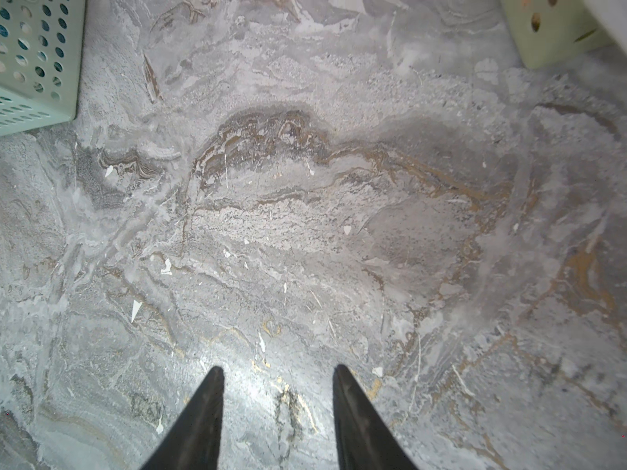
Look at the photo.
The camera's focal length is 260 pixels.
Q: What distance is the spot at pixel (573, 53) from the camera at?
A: Close to 15.9cm.
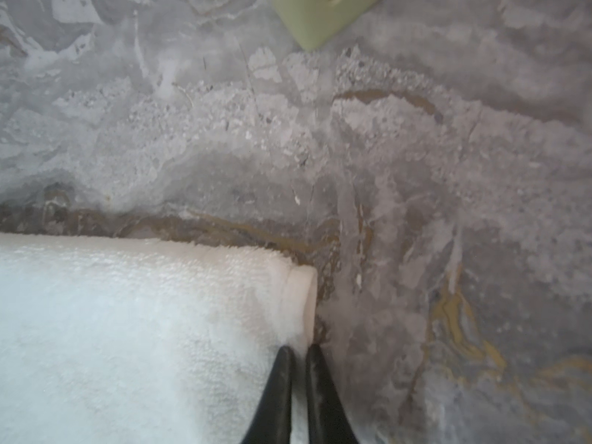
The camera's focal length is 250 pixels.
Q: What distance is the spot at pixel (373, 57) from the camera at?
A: Close to 9.2cm.
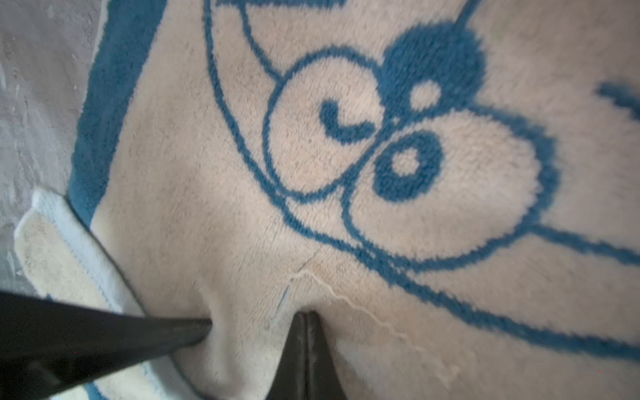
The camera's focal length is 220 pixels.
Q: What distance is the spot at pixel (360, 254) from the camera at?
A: Close to 8.8cm.
